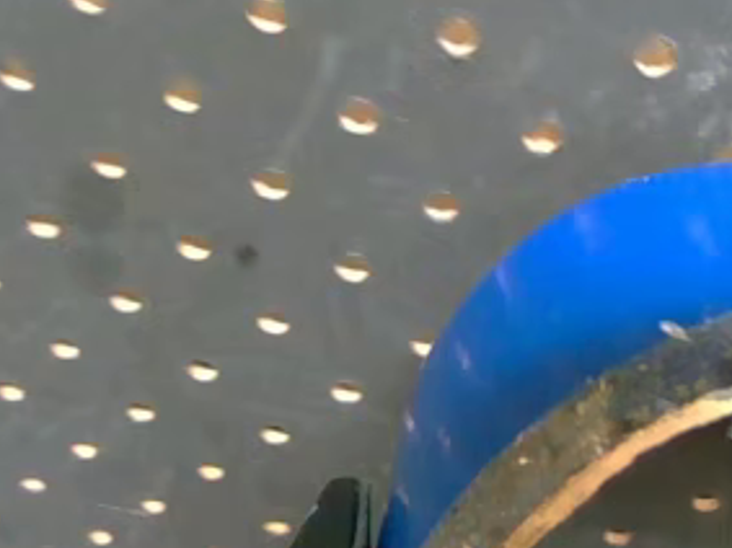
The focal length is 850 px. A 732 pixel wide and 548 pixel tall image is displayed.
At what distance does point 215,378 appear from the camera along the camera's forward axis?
162 millimetres

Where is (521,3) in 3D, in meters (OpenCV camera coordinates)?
(0.022, -0.038, 0.117)

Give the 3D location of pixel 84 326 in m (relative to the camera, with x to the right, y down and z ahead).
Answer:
(-0.052, 0.010, 0.161)

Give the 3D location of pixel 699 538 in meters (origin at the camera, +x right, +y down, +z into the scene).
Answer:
(0.065, 0.052, 0.164)

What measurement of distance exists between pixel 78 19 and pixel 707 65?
9.4 centimetres

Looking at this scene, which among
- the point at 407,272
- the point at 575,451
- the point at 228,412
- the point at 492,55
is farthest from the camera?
the point at 228,412

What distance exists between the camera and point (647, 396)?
0.059 meters

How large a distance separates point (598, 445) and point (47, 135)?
0.113 metres

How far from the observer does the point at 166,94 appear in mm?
135

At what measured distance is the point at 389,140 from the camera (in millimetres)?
131

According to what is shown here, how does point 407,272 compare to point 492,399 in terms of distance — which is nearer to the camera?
point 492,399

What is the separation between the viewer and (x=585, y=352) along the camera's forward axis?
0.208ft

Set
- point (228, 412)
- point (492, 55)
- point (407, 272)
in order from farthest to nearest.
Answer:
point (228, 412) > point (407, 272) > point (492, 55)

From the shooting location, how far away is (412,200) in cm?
13.6

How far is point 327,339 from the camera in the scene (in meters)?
0.153

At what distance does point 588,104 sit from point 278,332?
0.223 ft

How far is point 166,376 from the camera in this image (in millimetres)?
164

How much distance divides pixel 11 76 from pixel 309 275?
0.058 metres

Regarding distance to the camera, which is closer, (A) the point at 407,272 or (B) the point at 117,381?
(A) the point at 407,272

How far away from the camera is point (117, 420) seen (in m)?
0.173

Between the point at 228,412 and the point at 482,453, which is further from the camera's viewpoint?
the point at 228,412

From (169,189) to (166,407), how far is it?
1.88 inches
